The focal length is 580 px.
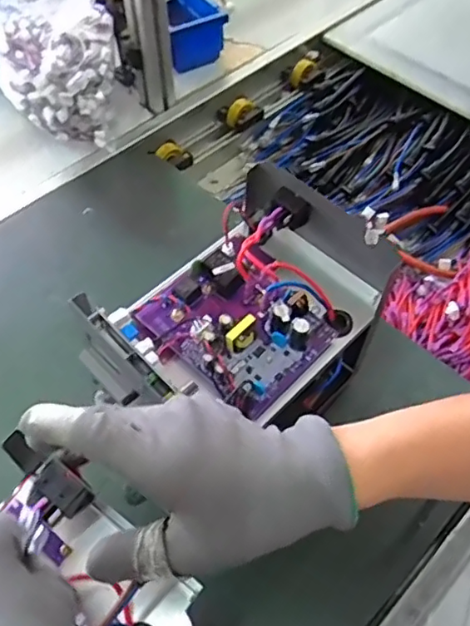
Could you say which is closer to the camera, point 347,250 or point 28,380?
point 347,250

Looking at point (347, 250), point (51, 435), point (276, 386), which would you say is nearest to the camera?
point (51, 435)

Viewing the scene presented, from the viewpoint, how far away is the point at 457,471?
0.346 metres

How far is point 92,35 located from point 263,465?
0.640 metres

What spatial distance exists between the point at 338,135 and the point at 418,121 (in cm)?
11.7

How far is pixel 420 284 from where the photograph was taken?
749 millimetres

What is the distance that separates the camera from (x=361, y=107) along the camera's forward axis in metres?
0.929

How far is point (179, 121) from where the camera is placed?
0.865 metres

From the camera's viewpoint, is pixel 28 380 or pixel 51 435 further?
pixel 28 380

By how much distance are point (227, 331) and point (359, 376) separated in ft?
0.691

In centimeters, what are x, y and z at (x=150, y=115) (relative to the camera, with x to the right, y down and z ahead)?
(-12.3, -29.0, 85.3)

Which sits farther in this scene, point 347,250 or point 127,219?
point 127,219

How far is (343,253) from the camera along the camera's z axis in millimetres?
479

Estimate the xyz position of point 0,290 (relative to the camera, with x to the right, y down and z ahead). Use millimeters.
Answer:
(-261, -24, 643)

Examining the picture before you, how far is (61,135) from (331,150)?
0.386 metres

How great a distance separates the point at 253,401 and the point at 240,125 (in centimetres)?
58.6

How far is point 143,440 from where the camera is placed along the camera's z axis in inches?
11.09

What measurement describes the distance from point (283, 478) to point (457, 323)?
1.560 ft

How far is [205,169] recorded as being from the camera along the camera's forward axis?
0.867m

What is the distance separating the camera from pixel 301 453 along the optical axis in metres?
0.299

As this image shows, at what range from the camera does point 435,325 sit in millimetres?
690

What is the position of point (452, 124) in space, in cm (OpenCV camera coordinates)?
(33.4, -29.0, 89.5)

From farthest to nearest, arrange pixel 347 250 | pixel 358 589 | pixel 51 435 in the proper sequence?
pixel 358 589, pixel 347 250, pixel 51 435
